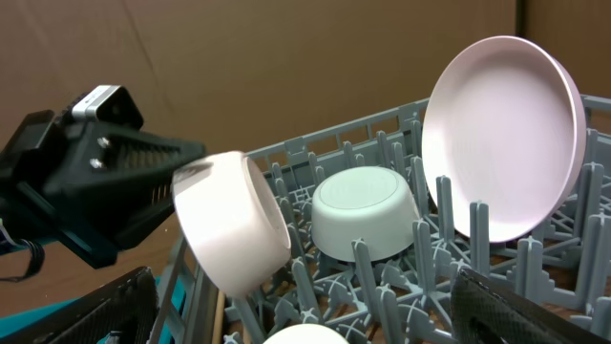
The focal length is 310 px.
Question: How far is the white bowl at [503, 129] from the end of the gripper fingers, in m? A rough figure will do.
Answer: 0.28 m.

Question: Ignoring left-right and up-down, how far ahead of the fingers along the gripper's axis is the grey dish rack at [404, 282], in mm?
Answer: 153 mm.

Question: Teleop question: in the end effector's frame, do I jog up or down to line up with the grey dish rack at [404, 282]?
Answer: Down.

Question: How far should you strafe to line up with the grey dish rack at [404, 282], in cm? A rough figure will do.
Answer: Right by 10 cm.

